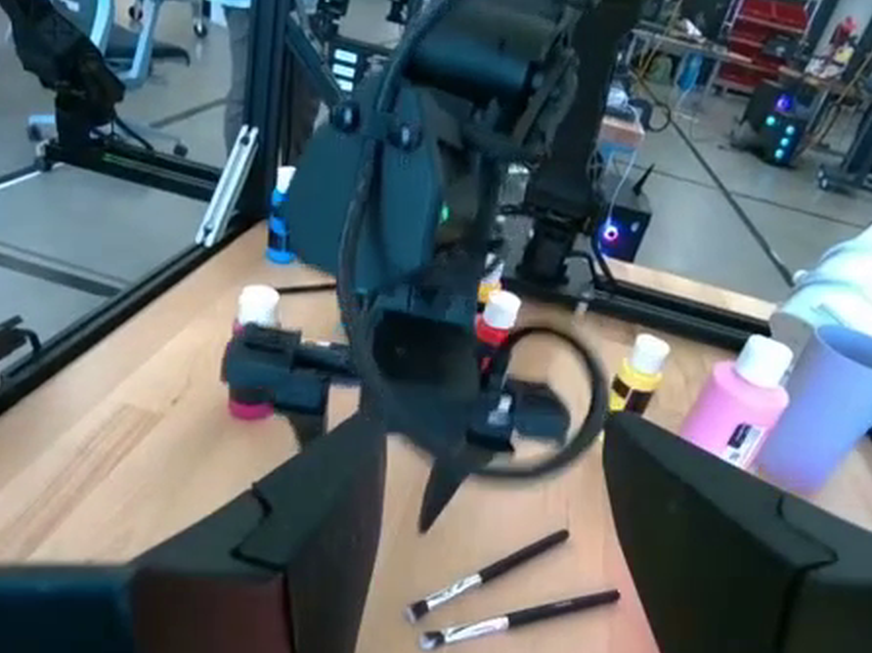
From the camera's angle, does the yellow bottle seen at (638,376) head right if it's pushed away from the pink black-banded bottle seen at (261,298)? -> yes
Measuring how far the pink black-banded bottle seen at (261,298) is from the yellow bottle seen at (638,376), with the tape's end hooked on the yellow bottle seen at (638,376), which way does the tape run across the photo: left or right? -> left
